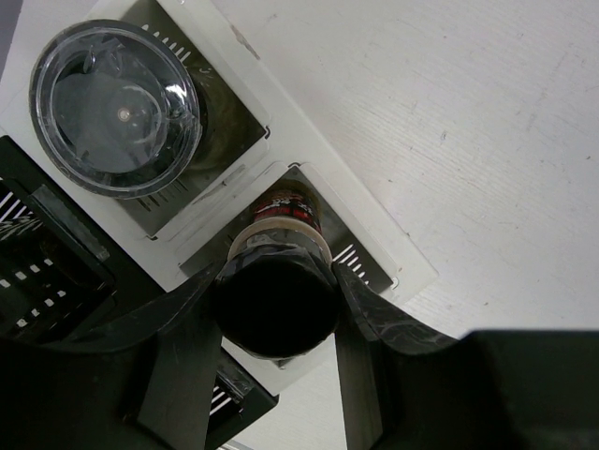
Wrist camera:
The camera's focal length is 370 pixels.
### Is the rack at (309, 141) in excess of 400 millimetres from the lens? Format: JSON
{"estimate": false}

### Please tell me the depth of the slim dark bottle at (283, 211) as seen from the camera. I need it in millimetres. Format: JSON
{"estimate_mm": 156}

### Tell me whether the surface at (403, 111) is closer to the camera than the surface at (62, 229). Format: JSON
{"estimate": false}

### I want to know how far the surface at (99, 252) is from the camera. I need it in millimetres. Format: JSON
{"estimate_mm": 178}

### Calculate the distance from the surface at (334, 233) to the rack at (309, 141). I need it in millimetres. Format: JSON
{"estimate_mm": 44}

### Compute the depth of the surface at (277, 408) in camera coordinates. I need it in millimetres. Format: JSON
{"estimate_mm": 355}

